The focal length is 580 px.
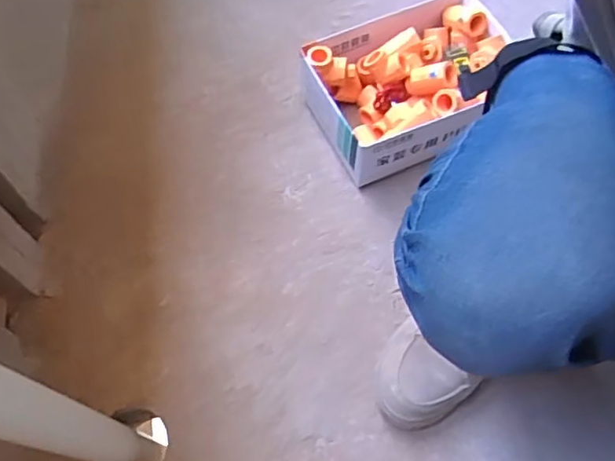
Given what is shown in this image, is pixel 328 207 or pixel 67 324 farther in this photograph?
pixel 328 207

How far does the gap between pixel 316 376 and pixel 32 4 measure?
26.19 inches

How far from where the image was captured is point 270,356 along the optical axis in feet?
2.438

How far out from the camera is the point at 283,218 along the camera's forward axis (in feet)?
2.733

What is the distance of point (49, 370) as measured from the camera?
73.8cm

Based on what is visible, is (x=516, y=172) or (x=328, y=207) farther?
(x=328, y=207)

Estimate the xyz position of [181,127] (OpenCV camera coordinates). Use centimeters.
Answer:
(-19.5, -15.9, 90.1)

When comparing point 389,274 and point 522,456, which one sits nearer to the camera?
point 522,456

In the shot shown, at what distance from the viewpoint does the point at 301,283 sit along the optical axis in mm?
789

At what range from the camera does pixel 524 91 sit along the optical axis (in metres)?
0.421

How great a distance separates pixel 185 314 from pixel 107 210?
18.9cm

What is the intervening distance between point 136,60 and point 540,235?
0.808 meters

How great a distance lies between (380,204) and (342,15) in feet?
1.216

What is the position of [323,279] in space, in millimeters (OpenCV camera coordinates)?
(21, 67, 791)

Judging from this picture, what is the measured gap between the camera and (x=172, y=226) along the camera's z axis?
32.37 inches

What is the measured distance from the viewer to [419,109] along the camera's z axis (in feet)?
2.598

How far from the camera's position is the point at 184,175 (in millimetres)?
857

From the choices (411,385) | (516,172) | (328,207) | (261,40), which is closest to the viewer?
(516,172)

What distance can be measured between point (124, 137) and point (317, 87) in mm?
302

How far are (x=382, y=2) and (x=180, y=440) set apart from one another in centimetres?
78.3

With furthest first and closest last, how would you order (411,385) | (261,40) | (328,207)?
(261,40) → (328,207) → (411,385)

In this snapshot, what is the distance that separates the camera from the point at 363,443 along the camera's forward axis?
0.692m

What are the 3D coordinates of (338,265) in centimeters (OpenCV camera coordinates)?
(4.3, 4.9, 79.9)
